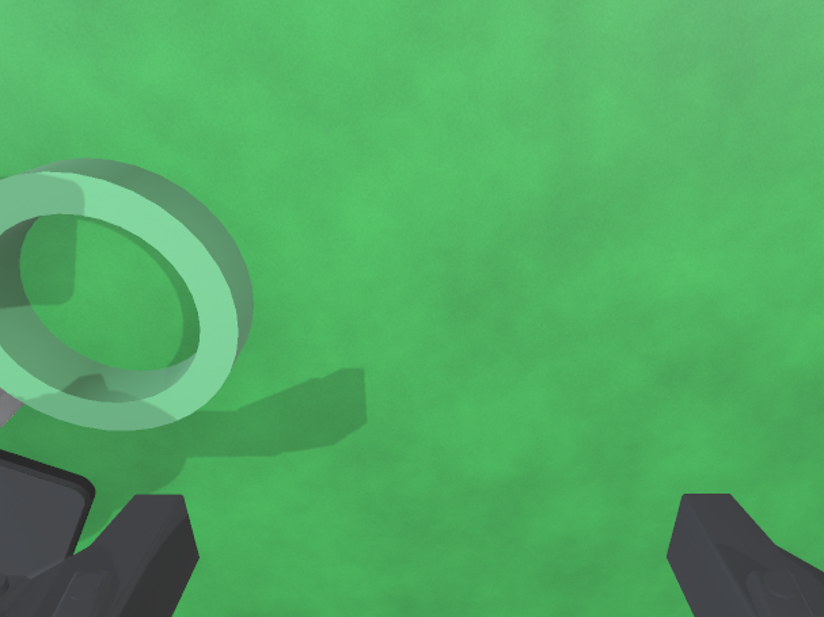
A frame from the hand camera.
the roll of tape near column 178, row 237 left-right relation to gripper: Left
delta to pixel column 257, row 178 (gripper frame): Left 7 cm; up 4 cm; forward 13 cm
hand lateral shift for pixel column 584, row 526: Right 8 cm
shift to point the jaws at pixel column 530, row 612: Right 6 cm; down 21 cm
